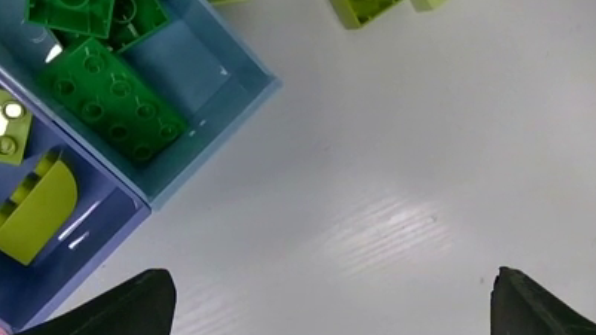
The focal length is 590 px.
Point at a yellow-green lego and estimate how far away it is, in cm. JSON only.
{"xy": [30, 218], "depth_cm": 25.6}
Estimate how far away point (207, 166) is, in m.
0.313
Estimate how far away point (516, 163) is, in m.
0.383
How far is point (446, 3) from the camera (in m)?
0.339
